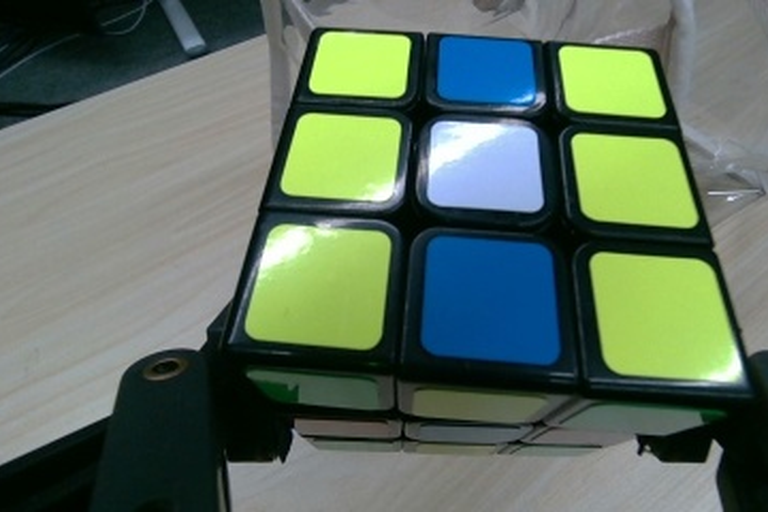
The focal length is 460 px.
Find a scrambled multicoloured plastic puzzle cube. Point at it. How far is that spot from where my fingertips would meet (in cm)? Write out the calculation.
Where the fingertips would meet: at (451, 286), depth ≈ 11.4 cm
Scrambled multicoloured plastic puzzle cube: at (483, 310), depth ≈ 6.6 cm
Forward = object depth - fingertip depth = 6.6 - 11.4 = -4.8 cm
Right of the fingertips ≈ 0.1 cm
Down from the fingertips ≈ 0.0 cm
Total distance = √(forward² + right² + down²) = √((-4.8)² + 0.1² + 0.0²) = 4.8 cm
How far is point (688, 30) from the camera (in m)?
0.152
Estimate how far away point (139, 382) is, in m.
0.067
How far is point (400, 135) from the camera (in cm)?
8.1
